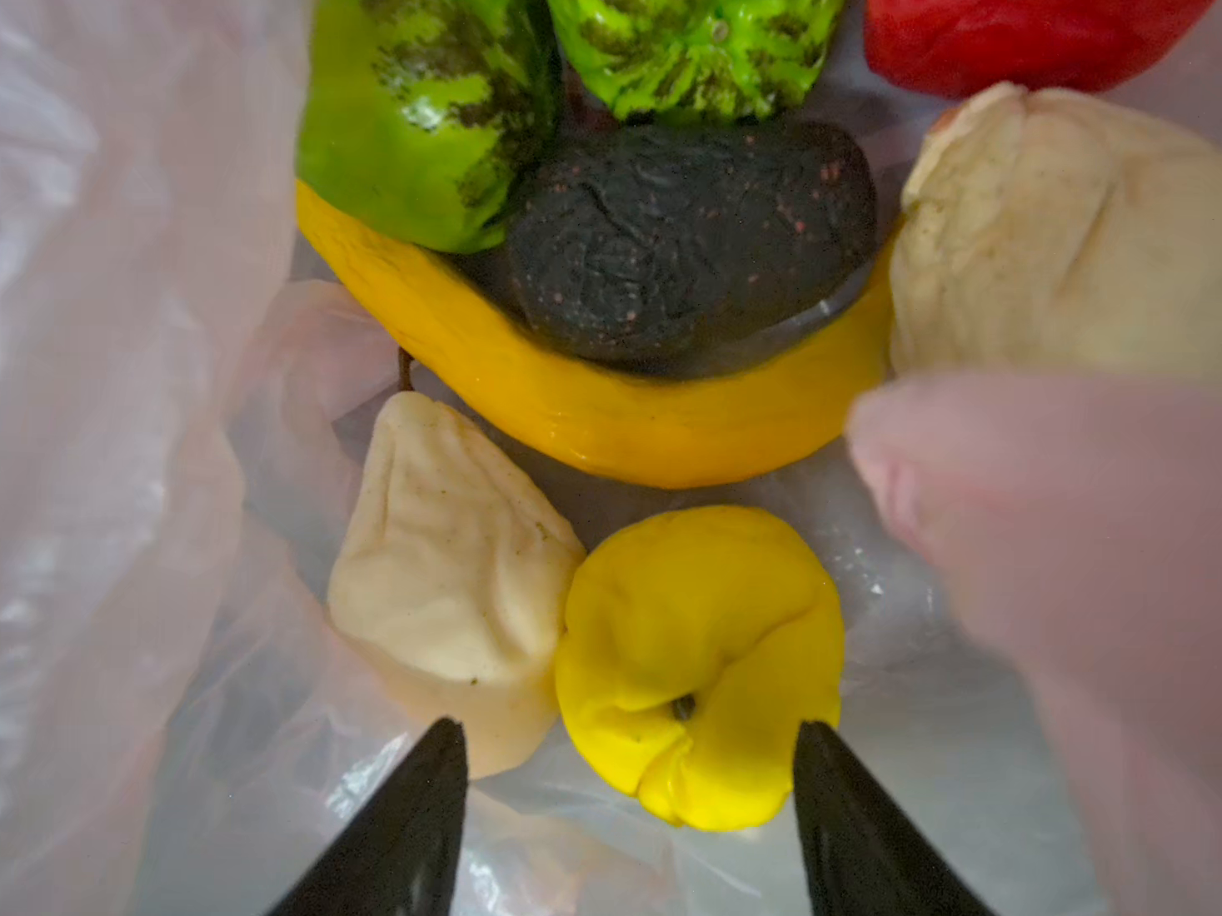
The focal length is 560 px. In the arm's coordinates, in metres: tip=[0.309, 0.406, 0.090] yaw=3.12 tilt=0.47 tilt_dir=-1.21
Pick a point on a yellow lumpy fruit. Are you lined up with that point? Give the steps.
Yellow lumpy fruit: at (697, 662)
Where the gripper would land: (663, 682)
Gap right in the image ~ 0.007 m
Gap up in the image ~ 0.004 m
Image right, in the arm's axes = (cos(yaw), sin(yaw)) = (cos(3.12), sin(3.12)) = (-1.000, 0.022)
Image up, in the arm's axes = (-sin(yaw), cos(yaw)) = (-0.022, -1.000)
Move = gap right * image right + gap up * image up = 0.007 * (-1.000, 0.022) + 0.004 * (-0.022, -1.000) = (-0.007, -0.004) m
Target = tip + move = (0.309, 0.406) + (-0.007, -0.004) = (0.302, 0.402) m
Distance to move = sqrt((-0.007)**2 + (-0.004)**2) = 0.008 m
Lined up (within 0.02 m)? 0.008 < 0.02, so yes
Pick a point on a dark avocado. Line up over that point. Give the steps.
Dark avocado: at (690, 239)
Where the gripper would land: (663, 682)
Gap right in the image ~ 0.004 m
Gap up in the image ~ 0.087 m
Image right, in the arm's axes = (cos(yaw), sin(yaw)) = (cos(3.12), sin(3.12)) = (-1.000, 0.022)
Image up, in the arm's axes = (-sin(yaw), cos(yaw)) = (-0.022, -1.000)
Move = gap right * image right + gap up * image up = 0.004 * (-1.000, 0.022) + 0.087 * (-0.022, -1.000) = (-0.006, -0.087) m
Target = tip + move = (0.309, 0.406) + (-0.006, -0.087) = (0.303, 0.319) m
Distance to move = sqrt((-0.006)**2 + (-0.087)**2) = 0.087 m
Lined up already (within 0.02 m)? 0.087 >= 0.02, so no
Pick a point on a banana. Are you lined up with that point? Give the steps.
Banana: at (605, 410)
Where the gripper would land: (663, 682)
Gap right in the image ~ -0.019 m
Gap up in the image ~ 0.053 m
Image right, in the arm's axes = (cos(yaw), sin(yaw)) = (cos(3.12), sin(3.12)) = (-1.000, 0.022)
Image up, in the arm's axes = (-sin(yaw), cos(yaw)) = (-0.022, -1.000)
Move = gap right * image right + gap up * image up = -0.019 * (-1.000, 0.022) + 0.053 * (-0.022, -1.000) = (0.018, -0.053) m
Target = tip + move = (0.309, 0.406) + (0.018, -0.053) = (0.327, 0.353) m
Distance to move = sqrt(0.018**2 + (-0.053)**2) = 0.056 m
Lined up (within 0.02 m)? 0.056 >= 0.02, so no
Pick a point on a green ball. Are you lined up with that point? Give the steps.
Green ball: at (697, 13)
Where the gripper would land: (663, 682)
Gap right in the image ~ 0.006 m
Gap up in the image ~ 0.128 m
Image right, in the arm's axes = (cos(yaw), sin(yaw)) = (cos(3.12), sin(3.12)) = (-1.000, 0.022)
Image up, in the arm's axes = (-sin(yaw), cos(yaw)) = (-0.022, -1.000)
Move = gap right * image right + gap up * image up = 0.006 * (-1.000, 0.022) + 0.128 * (-0.022, -1.000) = (-0.009, -0.128) m
Target = tip + move = (0.309, 0.406) + (-0.009, -0.128) = (0.300, 0.278) m
Distance to move = sqrt((-0.009)**2 + (-0.128)**2) = 0.128 m
Lined up (within 0.02 m)? 0.128 >= 0.02, so no
